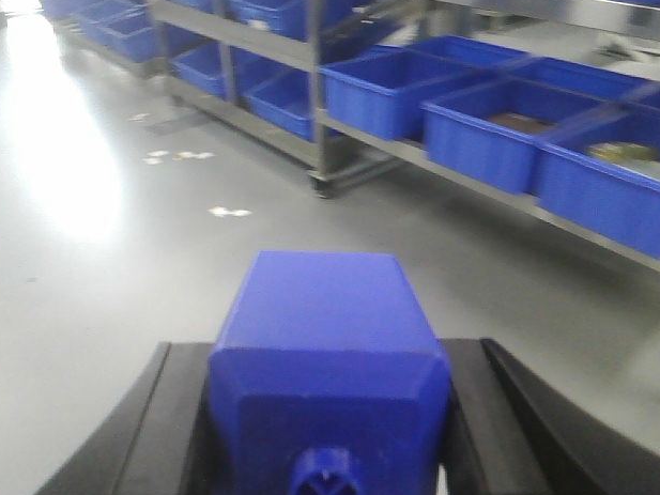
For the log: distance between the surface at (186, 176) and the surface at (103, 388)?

1.19 m

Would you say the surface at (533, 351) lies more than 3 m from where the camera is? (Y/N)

N

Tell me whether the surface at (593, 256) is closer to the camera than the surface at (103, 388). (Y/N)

N

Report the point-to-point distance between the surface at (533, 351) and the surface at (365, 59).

1.18 m

